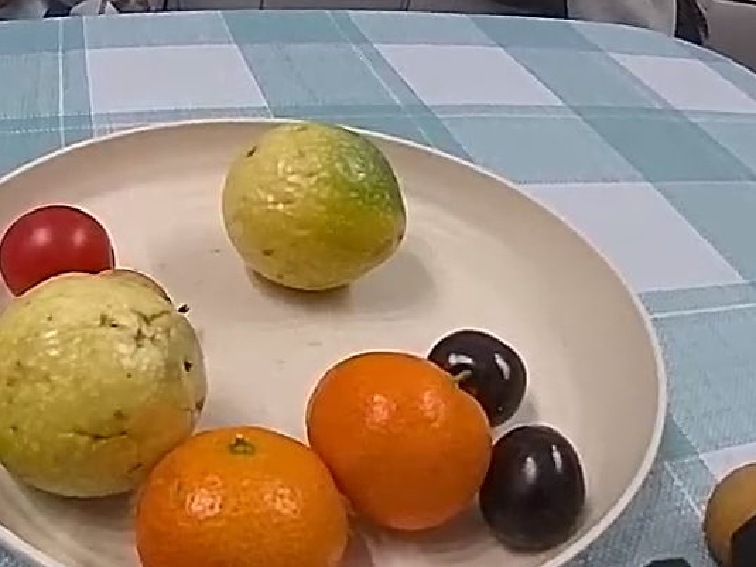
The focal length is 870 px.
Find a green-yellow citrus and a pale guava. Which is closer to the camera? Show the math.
Green-yellow citrus: at (314, 207), depth: about 22.9 cm
Pale guava: at (88, 383), depth: about 16.2 cm
Depths: 16.2 < 22.9
Closer to the camera: pale guava
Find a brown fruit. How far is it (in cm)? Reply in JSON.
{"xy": [752, 499], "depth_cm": 17.5}
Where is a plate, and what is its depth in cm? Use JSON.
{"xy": [622, 327], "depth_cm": 22.3}
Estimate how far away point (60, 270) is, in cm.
22.4
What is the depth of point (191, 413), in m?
0.176
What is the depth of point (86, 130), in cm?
34.8
